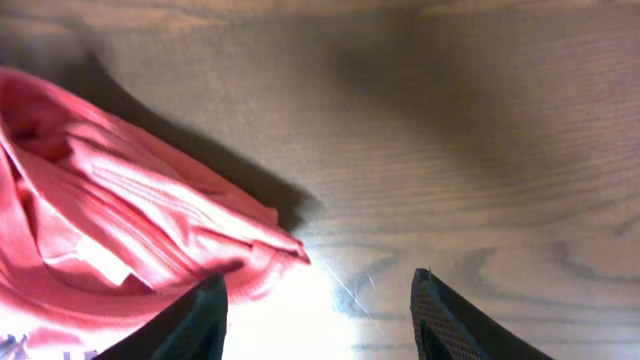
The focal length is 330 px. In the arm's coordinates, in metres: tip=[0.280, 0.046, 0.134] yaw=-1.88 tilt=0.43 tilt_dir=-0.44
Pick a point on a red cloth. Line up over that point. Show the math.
Red cloth: pixel (125, 220)
Where the gripper would land: (305, 225)
Error right in the image ~ -0.104 m
Error up in the image ~ 0.010 m
Image right, in the arm's axes = (cos(yaw), sin(yaw)) = (cos(-1.88), sin(-1.88)) = (-0.304, -0.953)
Image up, in the arm's axes = (-sin(yaw), cos(yaw)) = (0.953, -0.304)
Move = error right * image right + error up * image up = -0.104 * (-0.304, -0.953) + 0.010 * (0.953, -0.304) = (0.041, 0.096) m
New position = tip + move = (0.280, 0.046) + (0.041, 0.096) = (0.321, 0.142) m
Distance to move = sqrt(0.041**2 + 0.096**2) = 0.104 m
Lined up already (within 0.02 m)? 0.104 >= 0.02, so no
